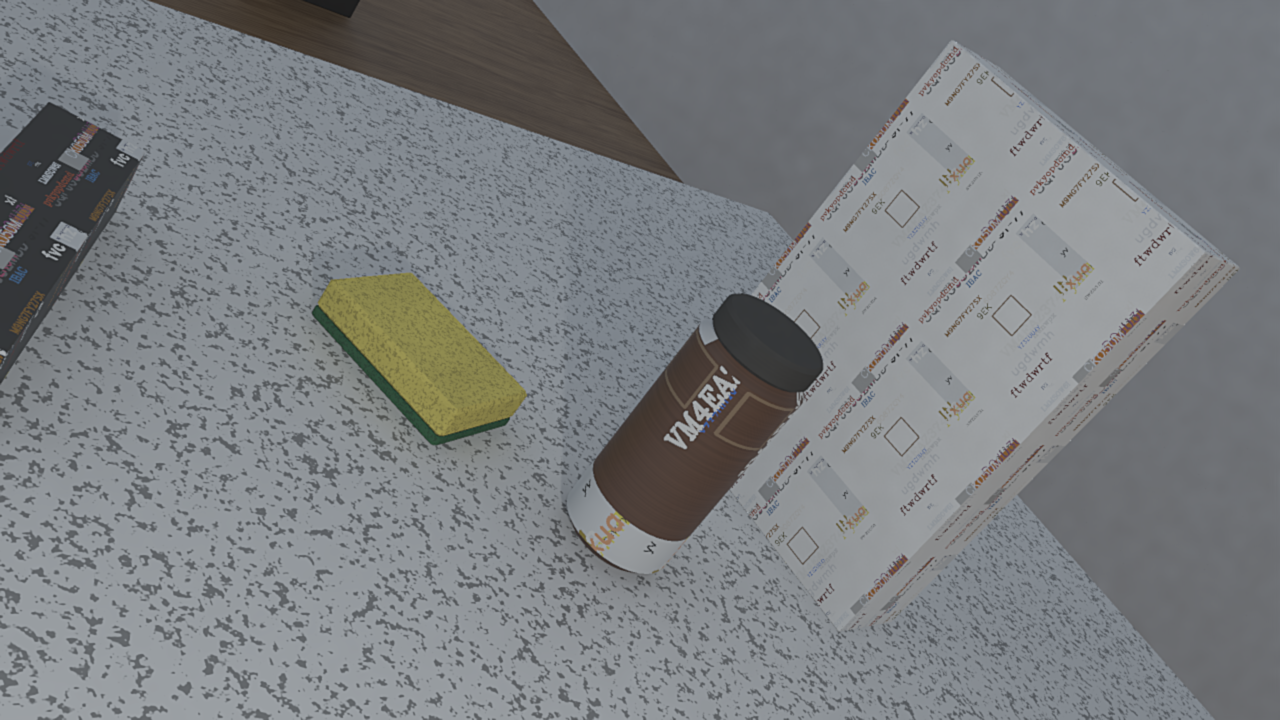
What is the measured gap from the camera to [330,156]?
0.783 m

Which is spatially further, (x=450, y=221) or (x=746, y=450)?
(x=450, y=221)

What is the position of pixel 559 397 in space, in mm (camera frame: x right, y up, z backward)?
(-46, -22, -716)

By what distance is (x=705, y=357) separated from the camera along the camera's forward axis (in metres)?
0.566

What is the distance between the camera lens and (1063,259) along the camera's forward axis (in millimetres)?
626

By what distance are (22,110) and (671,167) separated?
11.280ft

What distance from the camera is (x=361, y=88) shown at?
897 millimetres

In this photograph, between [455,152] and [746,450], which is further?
[455,152]

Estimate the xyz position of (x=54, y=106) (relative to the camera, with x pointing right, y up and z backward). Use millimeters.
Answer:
(-267, 116, -566)

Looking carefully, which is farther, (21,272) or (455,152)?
(455,152)

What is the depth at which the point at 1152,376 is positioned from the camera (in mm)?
2839

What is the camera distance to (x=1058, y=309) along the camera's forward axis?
626 mm

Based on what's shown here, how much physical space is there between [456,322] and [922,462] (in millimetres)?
261

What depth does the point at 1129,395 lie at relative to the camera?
287.0 centimetres

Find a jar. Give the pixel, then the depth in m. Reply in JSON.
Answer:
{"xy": [693, 434], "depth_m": 0.573}

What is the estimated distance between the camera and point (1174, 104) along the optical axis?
9.470 ft

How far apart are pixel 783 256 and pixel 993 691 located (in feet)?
0.959

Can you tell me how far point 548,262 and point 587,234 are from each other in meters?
0.090
